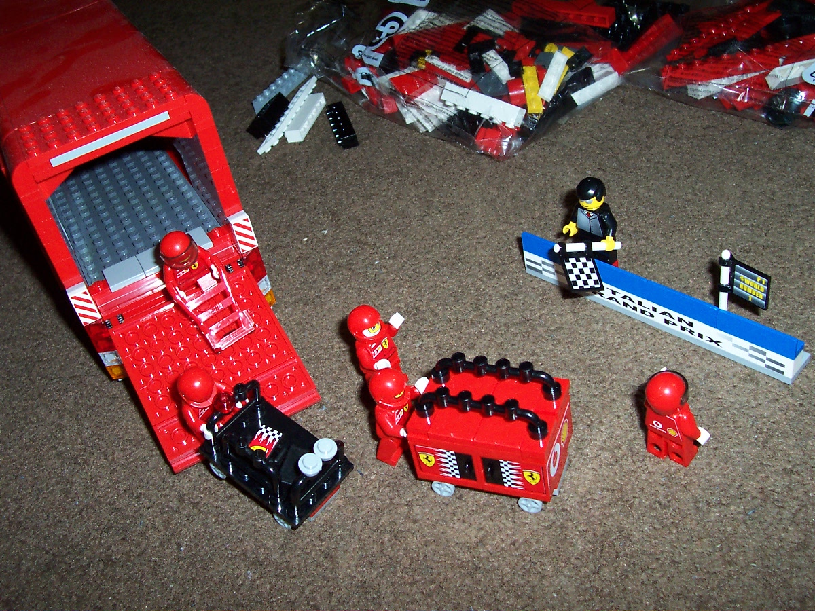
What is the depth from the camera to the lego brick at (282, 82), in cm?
60.1
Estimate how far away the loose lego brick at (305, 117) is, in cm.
56.2
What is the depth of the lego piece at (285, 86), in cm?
60.1
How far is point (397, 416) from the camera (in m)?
0.318
